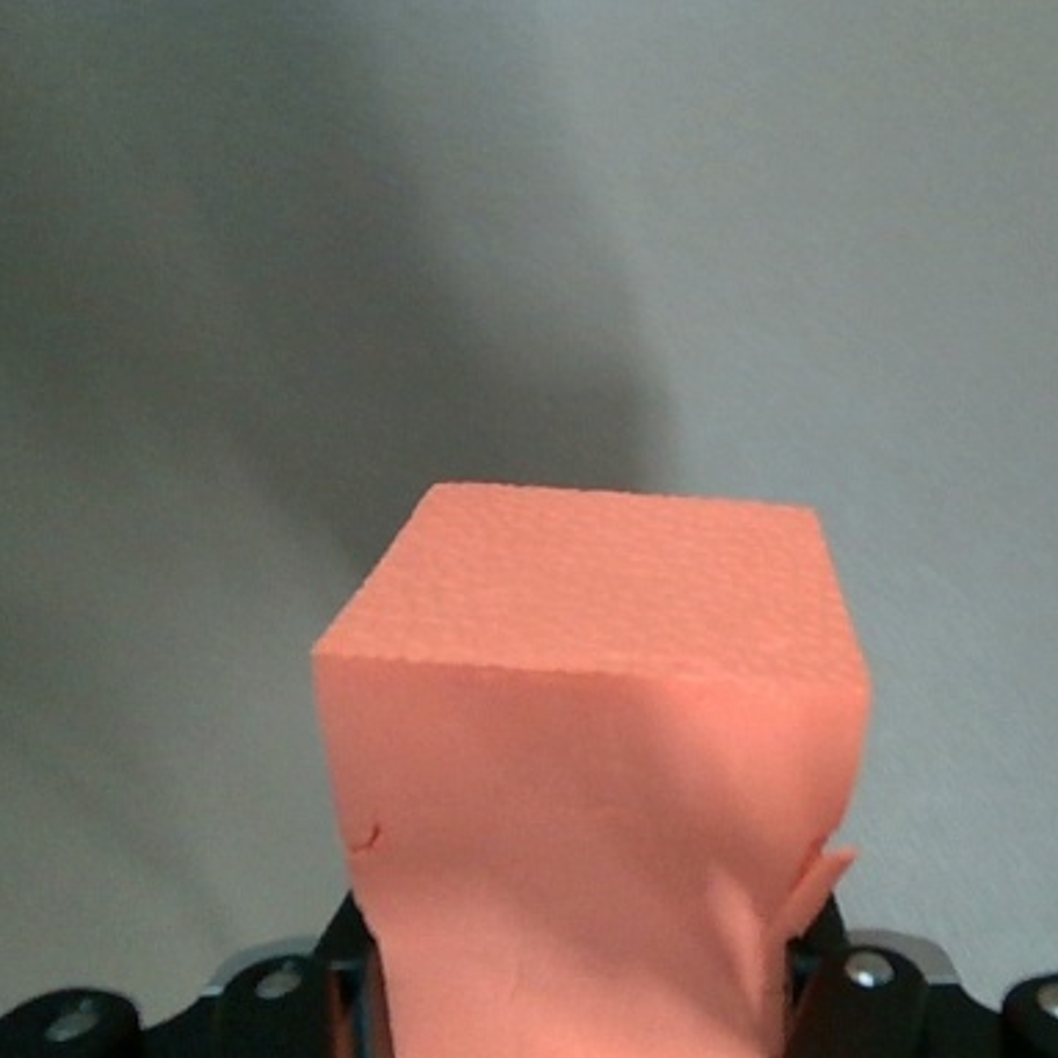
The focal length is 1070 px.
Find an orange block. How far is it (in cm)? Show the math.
Position in the image: (592, 697)
Edge pixels: (336, 791), (835, 825)
Size in the image = √((835 − 336)² + (825 − 791)²) = 500 px
Real size ≈ 5.8 cm
Depth = focal length × real size ÷ size in the image = 1070 × 5.8 ÷ 500 = 12.4 cm
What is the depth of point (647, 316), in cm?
23.8
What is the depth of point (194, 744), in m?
0.24
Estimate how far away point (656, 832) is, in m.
0.13
